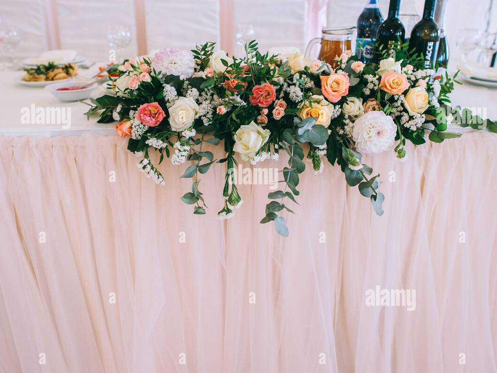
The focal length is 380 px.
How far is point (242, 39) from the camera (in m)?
1.623
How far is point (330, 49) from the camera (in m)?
1.029
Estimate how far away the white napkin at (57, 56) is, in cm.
167.7
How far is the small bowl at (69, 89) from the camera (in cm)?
105.4
